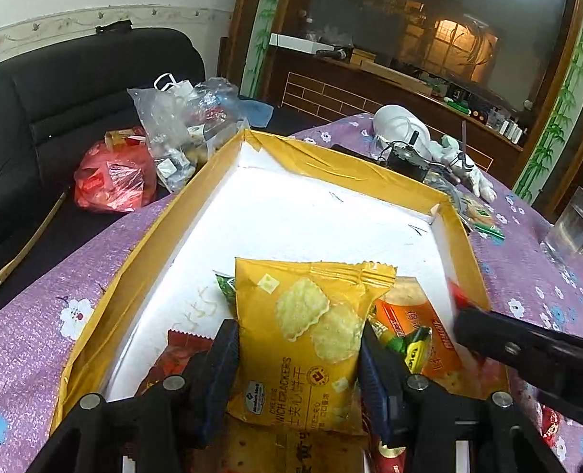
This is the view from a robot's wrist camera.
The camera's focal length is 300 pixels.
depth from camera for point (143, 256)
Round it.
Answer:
6in.
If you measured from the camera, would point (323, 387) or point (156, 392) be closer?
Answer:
Point (156, 392), I think.
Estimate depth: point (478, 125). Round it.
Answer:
About 38in.
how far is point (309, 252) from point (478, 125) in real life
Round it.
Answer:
My estimate is 45in.
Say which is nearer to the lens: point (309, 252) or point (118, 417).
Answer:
The closer one is point (118, 417).
